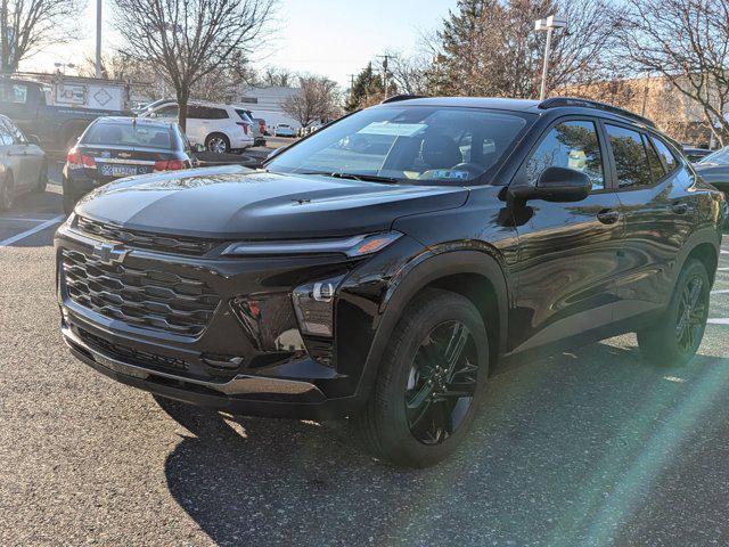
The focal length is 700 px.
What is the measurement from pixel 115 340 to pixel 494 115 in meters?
2.40

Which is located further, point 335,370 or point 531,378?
point 531,378

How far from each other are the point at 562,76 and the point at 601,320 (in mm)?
22699

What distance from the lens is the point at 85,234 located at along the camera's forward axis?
320 centimetres

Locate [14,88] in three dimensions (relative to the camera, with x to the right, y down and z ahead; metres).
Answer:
(-8.82, -4.66, 17.69)

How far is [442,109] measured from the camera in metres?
4.24

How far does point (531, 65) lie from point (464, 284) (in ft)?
77.6

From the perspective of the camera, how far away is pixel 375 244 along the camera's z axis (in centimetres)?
279

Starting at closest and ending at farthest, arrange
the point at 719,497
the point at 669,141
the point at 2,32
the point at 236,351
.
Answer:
the point at 236,351 → the point at 719,497 → the point at 669,141 → the point at 2,32

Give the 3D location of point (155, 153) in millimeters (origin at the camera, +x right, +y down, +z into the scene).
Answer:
(-2786, -1602, 9359)

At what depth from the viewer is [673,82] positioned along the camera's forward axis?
2170 cm

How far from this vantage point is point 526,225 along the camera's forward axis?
3.49 m

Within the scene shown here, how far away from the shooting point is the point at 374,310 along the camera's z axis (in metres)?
2.76

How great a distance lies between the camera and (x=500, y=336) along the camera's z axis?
3436 mm

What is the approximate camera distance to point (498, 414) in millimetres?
4035

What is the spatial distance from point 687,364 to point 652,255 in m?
1.25

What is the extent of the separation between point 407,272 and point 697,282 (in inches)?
129

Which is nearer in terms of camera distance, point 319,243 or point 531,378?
point 319,243

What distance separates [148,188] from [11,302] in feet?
9.86

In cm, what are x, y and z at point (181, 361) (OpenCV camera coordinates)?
(-73, 35, 280)

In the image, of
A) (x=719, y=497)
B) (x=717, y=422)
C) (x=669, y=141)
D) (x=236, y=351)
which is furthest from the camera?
(x=669, y=141)

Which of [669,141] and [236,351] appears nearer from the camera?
[236,351]

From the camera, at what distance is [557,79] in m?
24.9
